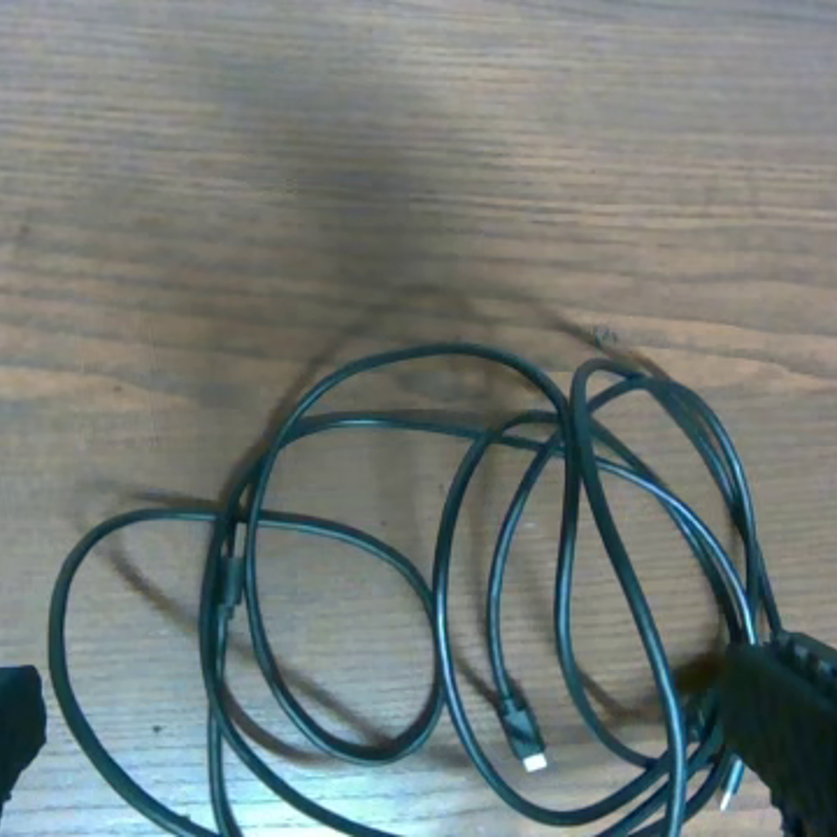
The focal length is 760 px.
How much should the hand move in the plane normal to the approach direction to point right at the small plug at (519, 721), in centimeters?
Right 5.3 centimetres, down 15.0 centimetres
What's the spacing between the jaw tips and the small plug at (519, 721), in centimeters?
About 20.6 centimetres
